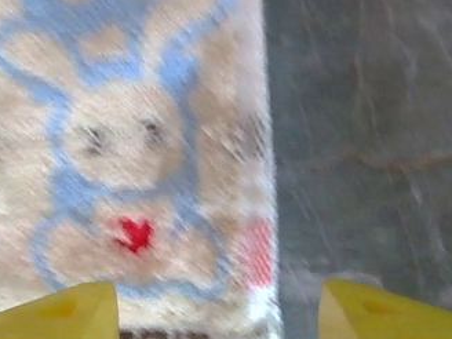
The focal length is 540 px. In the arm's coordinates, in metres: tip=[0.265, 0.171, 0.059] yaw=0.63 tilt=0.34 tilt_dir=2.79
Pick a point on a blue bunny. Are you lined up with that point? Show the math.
Blue bunny: pixel (121, 150)
Going straight down, the gripper lands at: (245, 231)
Gap right in the picture ~ -0.031 m
Gap up in the picture ~ 0.017 m
Picture right, in the arm's axes = (cos(yaw), sin(yaw)) = (cos(0.63), sin(0.63)) = (0.808, 0.589)
Picture up, in the arm's axes = (-sin(yaw), cos(yaw)) = (-0.589, 0.808)
Move = gap right * picture right + gap up * picture up = -0.031 * (0.808, 0.589) + 0.017 * (-0.589, 0.808) = (-0.035, -0.005) m
New position = tip + move = (0.265, 0.171) + (-0.035, -0.005) = (0.230, 0.166) m
Distance to move = sqrt((-0.035)**2 + (-0.005)**2) = 0.035 m
Lined up (within 0.02 m)? 0.035 >= 0.02, so no
